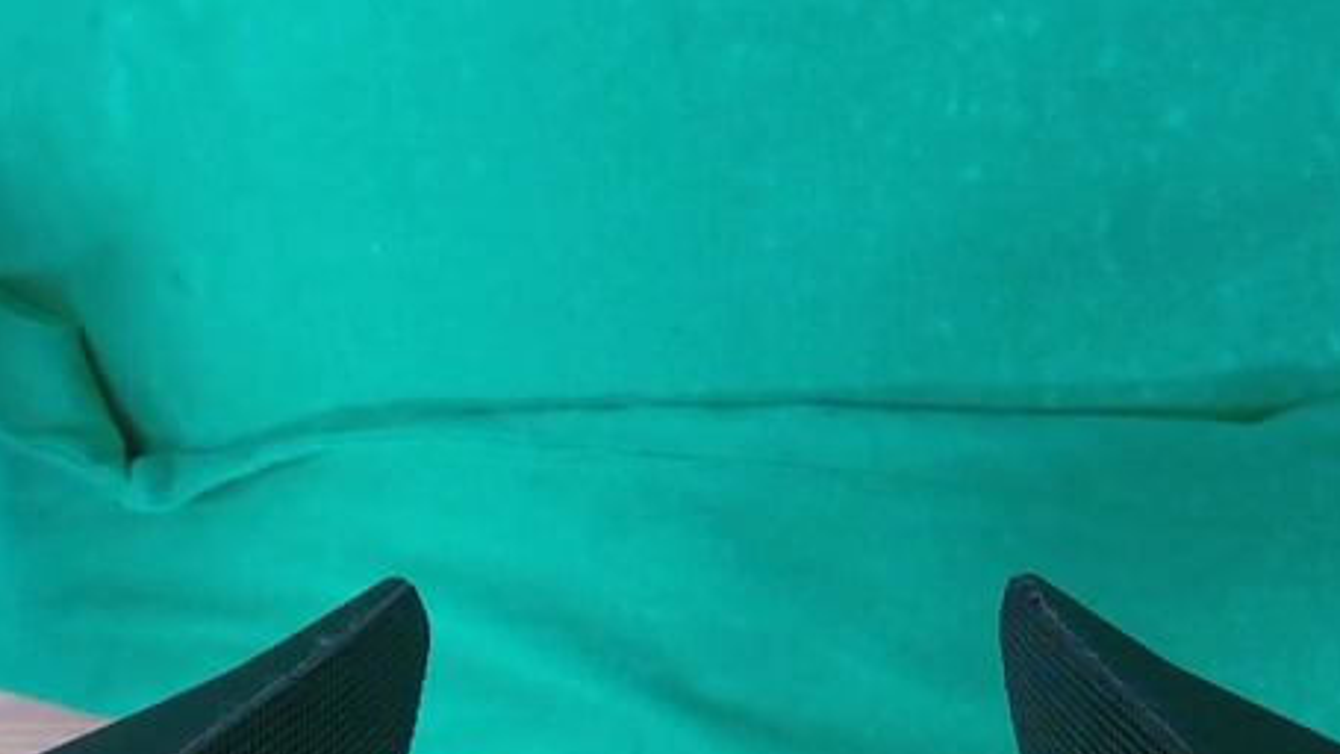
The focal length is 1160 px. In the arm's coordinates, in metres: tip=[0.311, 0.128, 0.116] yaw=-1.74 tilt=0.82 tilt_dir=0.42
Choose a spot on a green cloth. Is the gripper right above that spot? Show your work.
Green cloth: at (708, 207)
Going straight down, the gripper lands at: (972, 455)
Offset right in the picture ≈ -0.060 m
Offset up in the picture ≈ 0.049 m
Picture right, in the arm's axes = (cos(yaw), sin(yaw)) = (cos(-1.74), sin(-1.74)) = (-0.168, -0.986)
Picture up, in the arm's axes = (-sin(yaw), cos(yaw)) = (0.986, -0.168)
Move = offset right × picture right + offset up × picture up = -0.060 × (-0.168, -0.986) + 0.049 × (0.986, -0.168) = (0.058, 0.051) m
Goal = tip + move = (0.311, 0.128) + (0.058, 0.051) = (0.369, 0.179) m
Distance to move = √(0.058² + 0.051²) = 0.077 m
Lined up (within 0.02 m)? 0.077 ≥ 0.02, so no
